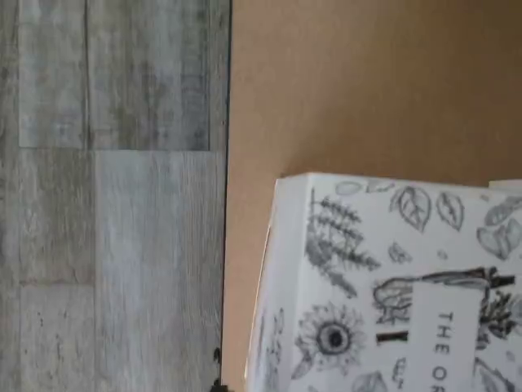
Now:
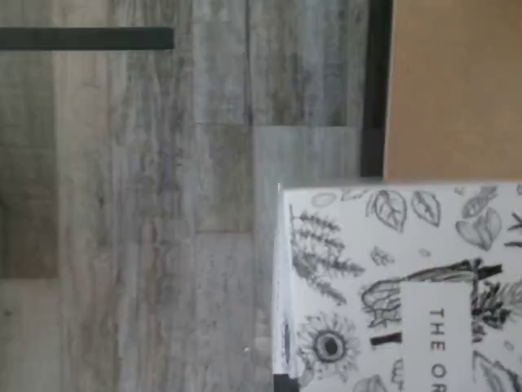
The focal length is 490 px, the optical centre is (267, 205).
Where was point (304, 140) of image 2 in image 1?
[159, 167]
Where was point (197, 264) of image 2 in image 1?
[23, 322]
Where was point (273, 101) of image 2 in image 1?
[119, 120]
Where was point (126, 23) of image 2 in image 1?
out of view
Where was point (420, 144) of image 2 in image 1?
[269, 172]
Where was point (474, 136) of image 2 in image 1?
[339, 162]
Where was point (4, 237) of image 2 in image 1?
out of view
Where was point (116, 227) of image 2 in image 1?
out of view
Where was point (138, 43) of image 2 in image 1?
out of view
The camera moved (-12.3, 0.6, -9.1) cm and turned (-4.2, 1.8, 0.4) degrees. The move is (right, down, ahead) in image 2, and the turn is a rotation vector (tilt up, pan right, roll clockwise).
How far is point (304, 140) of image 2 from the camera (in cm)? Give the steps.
In image 1: (159, 167)
Lens distortion: small
Without the rotation = (159, 167) rotated by (4.2, -1.8, -0.4) degrees = (141, 131)
Shift in x = 141 - 304 = -163 px
Pixels from centre = 141 - 267 = -126 px
Depth = (focal length * move right - pixels from centre * move ahead) / shift = (490 * (-12.3) - (-126) * (-9.1)) / (-163) = (-6027 - 1146.6) / (-163) = -7173.6 / (-163) = 44.0 cm
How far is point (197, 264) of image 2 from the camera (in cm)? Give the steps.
In image 1: (23, 322)
Lens distortion: small
Without the rotation = (23, 322) rotated by (4.2, -1.8, -0.4) degrees = (8, 288)
Shift in x = 8 - 197 = -189 px
Pixels from centre = 8 - 267 = -259 px
Depth = (focal length * move right - pixels from centre * move ahead) / shift = (490 * (-12.3) - (-259) * (-9.1)) / (-189) = (-6027 - 2356.9) / (-189) = -8383.9 / (-189) = 44.4 cm
